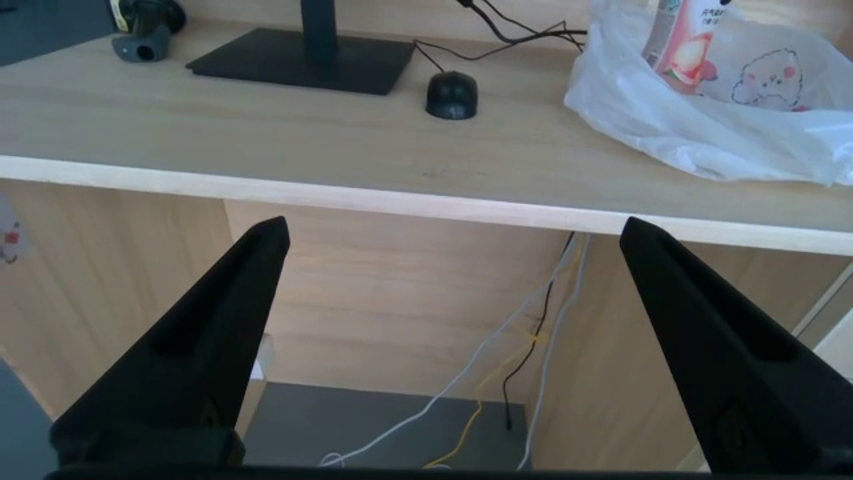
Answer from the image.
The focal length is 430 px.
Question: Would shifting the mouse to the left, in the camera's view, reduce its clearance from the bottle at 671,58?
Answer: no

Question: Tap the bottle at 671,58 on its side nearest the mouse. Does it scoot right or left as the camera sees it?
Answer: right

